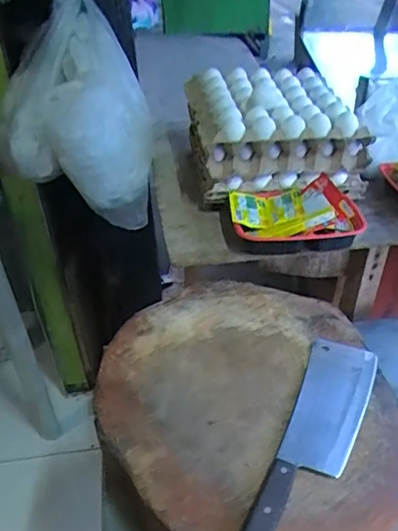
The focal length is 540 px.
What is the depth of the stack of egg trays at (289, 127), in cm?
100.4
